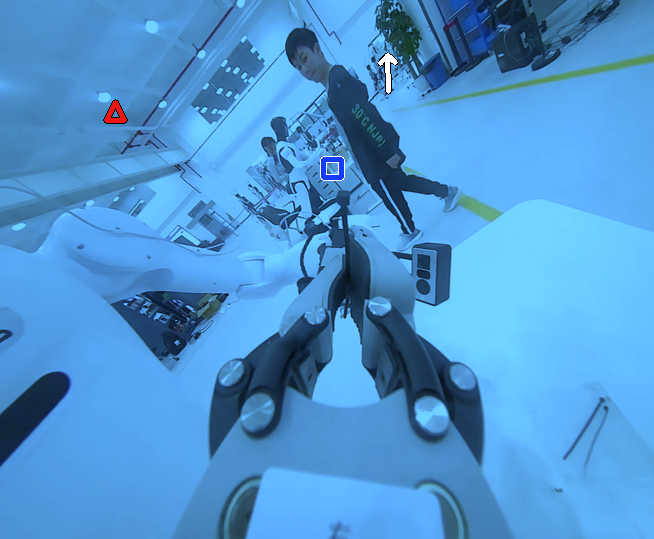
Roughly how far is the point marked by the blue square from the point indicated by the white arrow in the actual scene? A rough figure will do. 13 feet
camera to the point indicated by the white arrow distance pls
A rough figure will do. 17 feet
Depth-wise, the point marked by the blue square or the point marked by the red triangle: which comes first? The point marked by the blue square
